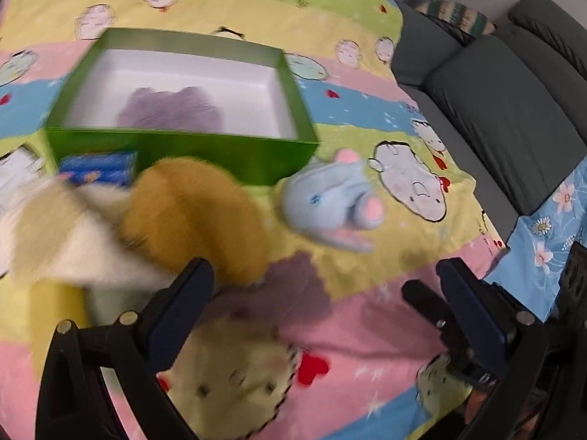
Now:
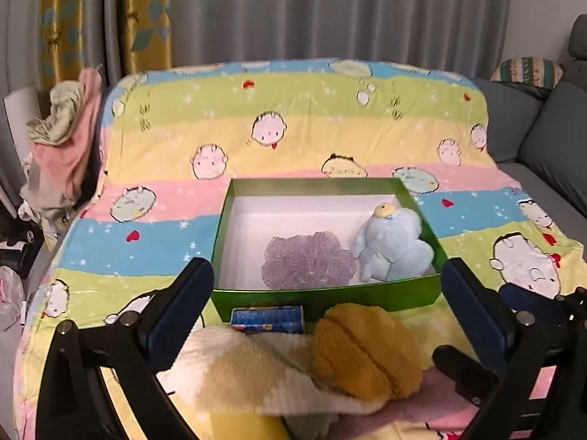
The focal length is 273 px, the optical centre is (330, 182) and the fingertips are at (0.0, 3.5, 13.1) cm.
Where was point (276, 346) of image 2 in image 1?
[95, 197]
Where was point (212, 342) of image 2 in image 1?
[33, 191]
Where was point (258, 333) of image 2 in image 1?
[81, 184]
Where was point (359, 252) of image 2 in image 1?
[224, 113]
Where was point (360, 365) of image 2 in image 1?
[177, 228]
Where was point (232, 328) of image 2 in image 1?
[58, 177]
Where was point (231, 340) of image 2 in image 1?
[46, 188]
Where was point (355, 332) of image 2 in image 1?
[181, 188]
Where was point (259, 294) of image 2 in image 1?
[93, 134]
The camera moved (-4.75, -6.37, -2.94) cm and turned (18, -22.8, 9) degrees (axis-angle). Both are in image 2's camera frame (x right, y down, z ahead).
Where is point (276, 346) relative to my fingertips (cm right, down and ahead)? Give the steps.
In image 1: (95, 197)
Lens distortion: too large to triangulate
Depth by eye ≈ 21.2 cm
Right of the camera ≈ -4.9 cm
Down from the camera ≈ 14.9 cm
From the fingertips = (right, down, depth) - fingertips = (-4.9, 14.9, 21.2) - (0.0, 3.5, 13.1) = (-4.9, 11.4, 8.1) cm
Is that point where the fingertips would close? no
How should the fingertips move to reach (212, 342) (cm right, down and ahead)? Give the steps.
In image 1: (33, 191)
Lens distortion: too large to triangulate
Depth by eye ≈ 19.0 cm
Right of the camera ≈ -10.2 cm
Down from the camera ≈ 13.8 cm
From the fingertips = (right, down, depth) - fingertips = (-10.2, 13.8, 19.0) - (0.0, 3.5, 13.1) = (-10.2, 10.3, 5.9) cm
Is that point where the fingertips would close? no
